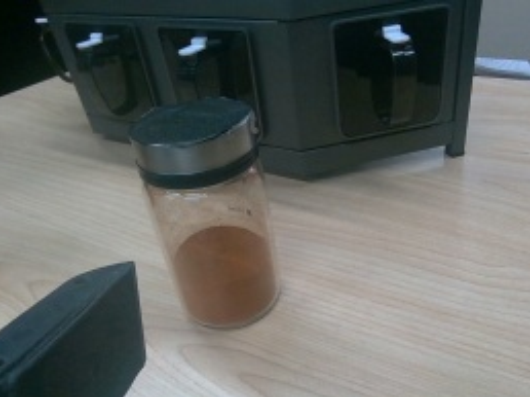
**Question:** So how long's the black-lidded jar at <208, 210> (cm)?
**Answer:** 11.2cm

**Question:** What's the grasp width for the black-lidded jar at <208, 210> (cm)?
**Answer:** 5.4cm

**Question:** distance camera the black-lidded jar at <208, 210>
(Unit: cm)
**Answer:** 19.8cm

